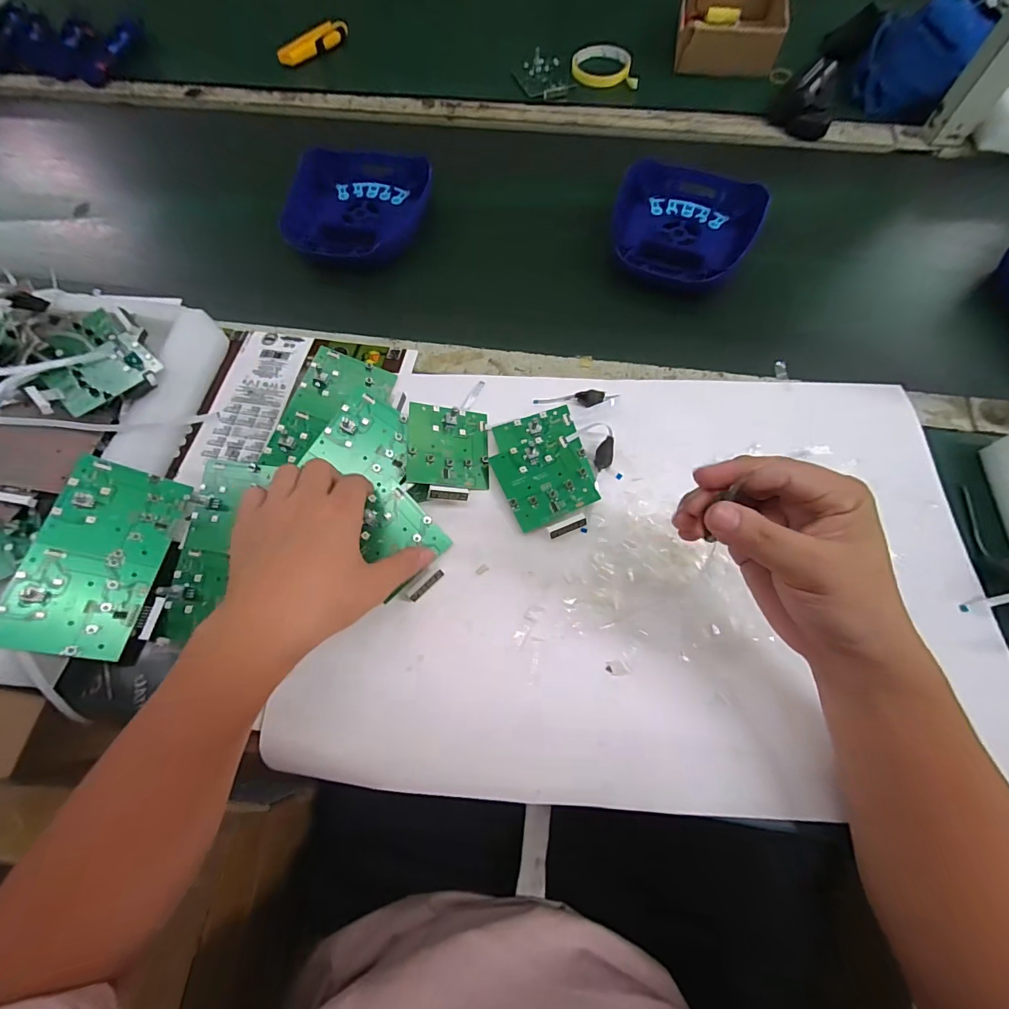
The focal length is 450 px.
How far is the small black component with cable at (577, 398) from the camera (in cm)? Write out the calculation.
Edge pixels: (533, 403), (618, 395)
True size ≈ 8.4 cm
Size in pixels = √((618 − 533)² + (403 − 395)²) = 85 px
Depth = focal length × true size / size in pixels = 450 × 8.4 / 85 = 44.5 cm
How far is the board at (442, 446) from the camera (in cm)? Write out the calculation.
Edge pixels: (447, 408), (447, 488)
True size ≈ 7.3 cm
Size in pixels = 488 − 408 = 80 px
Depth = focal length × true size / size in pixels = 450 × 7.3 / 80 = 41.1 cm
